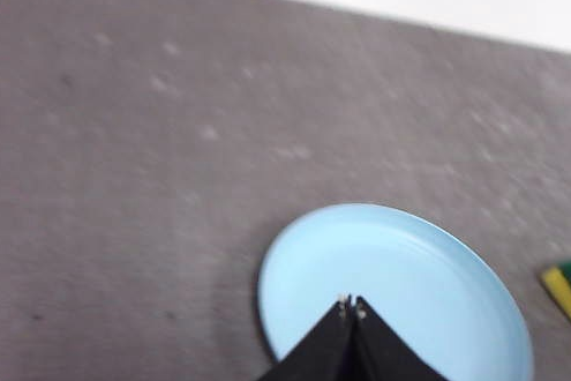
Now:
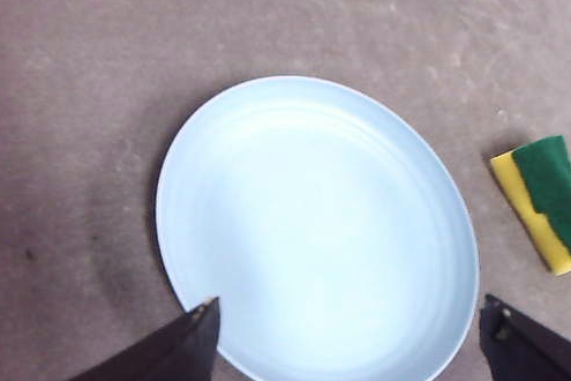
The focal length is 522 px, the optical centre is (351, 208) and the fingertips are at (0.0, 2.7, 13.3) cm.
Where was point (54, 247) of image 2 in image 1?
[188, 313]
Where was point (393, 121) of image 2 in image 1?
[449, 239]
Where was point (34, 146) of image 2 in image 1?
[181, 247]
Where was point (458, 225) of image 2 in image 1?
[511, 325]
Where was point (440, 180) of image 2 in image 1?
[492, 286]
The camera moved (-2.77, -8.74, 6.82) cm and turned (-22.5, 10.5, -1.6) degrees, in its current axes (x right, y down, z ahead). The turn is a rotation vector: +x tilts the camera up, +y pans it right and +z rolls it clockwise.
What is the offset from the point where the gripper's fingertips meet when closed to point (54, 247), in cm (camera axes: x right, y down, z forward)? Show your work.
In image 1: (188, 313)
Lens distortion: small
Corrected for the turn = (188, 313) rotated by (22.5, -10.5, 1.6) degrees = (74, 98)
Parallax in y = 98 - 247 = -149 px
Pixels from centre = 98 - 208 = -110 px
Depth = (focal length * move down - pixels from centre * move ahead) / parallax = (522 * (-8.74) - (-110) * 6.82) / (-149) = (-4562.28 - (-750.2)) / (-149) = -3812.08 / (-149) = 25.6 cm
Right of the camera ≈ -14.4 cm
Down from the camera ≈ 1.9 cm
Offset = (right, down, depth) - fingertips = (-14.4, 1.9, 25.6) - (0.0, 2.7, 13.3) = (-14.4, -0.8, 12.3) cm
Is that point where the fingertips would close? no
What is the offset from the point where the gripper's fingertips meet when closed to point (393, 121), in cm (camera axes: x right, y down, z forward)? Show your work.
In image 1: (449, 239)
Lens distortion: small
Corrected for the turn = (449, 239) rotated by (22.5, -10.5, 1.6) degrees = (356, 30)
Parallax in y = 30 - 121 = -91 px
Pixels from centre = 30 - 208 = -178 px
Depth = (focal length * move down - pixels from centre * move ahead) / parallax = (522 * (-8.74) - (-178) * 6.82) / (-91) = (-4562.28 - (-1213.96)) / (-91) = -3348.32 / (-91) = 36.8 cm
Right of the camera = (x - centre x) * depth / focal length = (393 - 351) * 36.8 / 522 = 3.0 cm
Down from the camera = (y - centre y) * depth / focal length = (121 - 208) * 36.8 / 522 = -6.1 cm
Offset = (right, down, depth) - fingertips = (3.0, -6.1, 36.8) - (0.0, 2.7, 13.3) = (3.0, -8.8, 23.5) cm
Is that point where the fingertips would close? no
